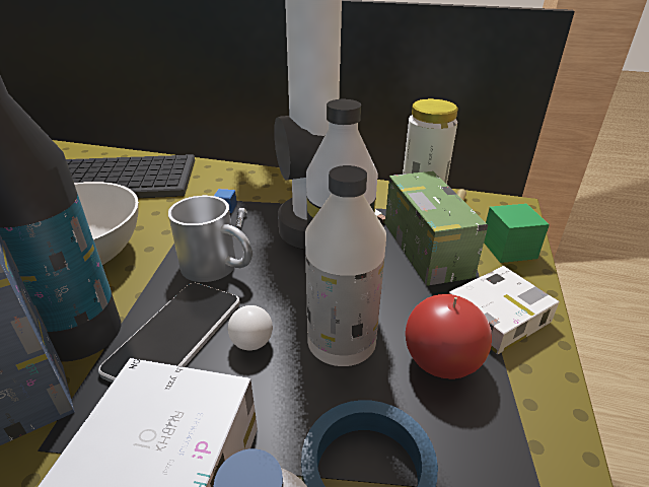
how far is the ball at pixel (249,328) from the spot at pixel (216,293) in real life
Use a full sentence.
The spot at pixel (216,293) and the ball at pixel (249,328) sit about 9.9 cm from each other.
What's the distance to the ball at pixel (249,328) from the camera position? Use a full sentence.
Along the camera's viewing axis, the ball at pixel (249,328) is 42.0 cm out.
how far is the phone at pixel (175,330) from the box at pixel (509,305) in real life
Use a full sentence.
The box at pixel (509,305) and the phone at pixel (175,330) are 33.6 cm apart.
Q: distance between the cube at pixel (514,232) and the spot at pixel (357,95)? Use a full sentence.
The straight-line distance between the cube at pixel (514,232) and the spot at pixel (357,95) is 44.0 cm.
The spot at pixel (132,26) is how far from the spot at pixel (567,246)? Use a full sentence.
The distance separating the spot at pixel (567,246) and the spot at pixel (132,26) is roughly 166.9 cm.
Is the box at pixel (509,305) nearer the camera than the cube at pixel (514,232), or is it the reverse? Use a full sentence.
Between the box at pixel (509,305) and the cube at pixel (514,232), the one closer to the camera is the box.
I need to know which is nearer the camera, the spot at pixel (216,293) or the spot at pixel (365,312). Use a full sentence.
Of the spot at pixel (365,312) and the spot at pixel (216,293), the one nearer the lens is the spot at pixel (365,312).
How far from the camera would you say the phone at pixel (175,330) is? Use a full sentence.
The phone at pixel (175,330) appears at a camera distance of 45.6 cm.
